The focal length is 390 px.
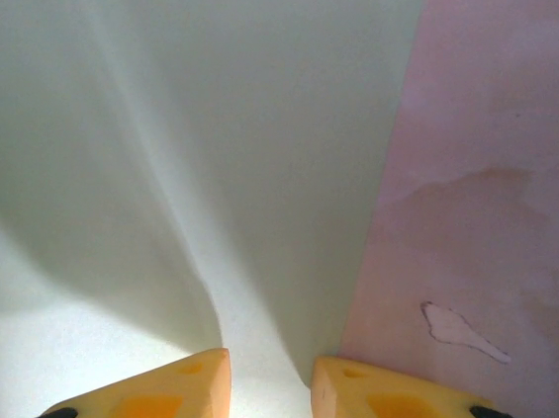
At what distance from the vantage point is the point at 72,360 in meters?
0.11

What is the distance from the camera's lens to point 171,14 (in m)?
0.09

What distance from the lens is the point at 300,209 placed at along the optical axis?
0.08 metres

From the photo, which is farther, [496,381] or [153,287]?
[153,287]

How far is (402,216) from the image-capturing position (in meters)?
0.07

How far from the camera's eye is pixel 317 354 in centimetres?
8.9

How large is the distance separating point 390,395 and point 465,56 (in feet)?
0.20

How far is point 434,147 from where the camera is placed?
6.9 centimetres

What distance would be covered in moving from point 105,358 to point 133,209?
0.04 m

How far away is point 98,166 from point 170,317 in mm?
43

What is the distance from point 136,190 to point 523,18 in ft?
0.28

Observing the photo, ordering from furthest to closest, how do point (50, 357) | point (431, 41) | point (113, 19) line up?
point (50, 357) > point (113, 19) > point (431, 41)

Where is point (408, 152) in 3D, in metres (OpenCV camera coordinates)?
(0.024, -0.010, 0.072)

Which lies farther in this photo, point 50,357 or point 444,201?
point 50,357

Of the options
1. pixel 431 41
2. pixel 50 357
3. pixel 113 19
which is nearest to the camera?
pixel 431 41

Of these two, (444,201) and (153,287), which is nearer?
(444,201)

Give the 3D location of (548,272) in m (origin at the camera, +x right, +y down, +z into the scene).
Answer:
(0.044, 0.010, 0.062)

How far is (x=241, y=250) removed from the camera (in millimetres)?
90

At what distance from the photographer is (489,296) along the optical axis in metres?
0.07

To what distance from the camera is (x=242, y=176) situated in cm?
8.6

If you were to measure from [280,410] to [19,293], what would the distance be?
0.08m

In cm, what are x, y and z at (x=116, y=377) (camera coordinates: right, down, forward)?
(-4.6, 4.8, 10.7)

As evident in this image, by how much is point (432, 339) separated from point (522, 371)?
0.01m
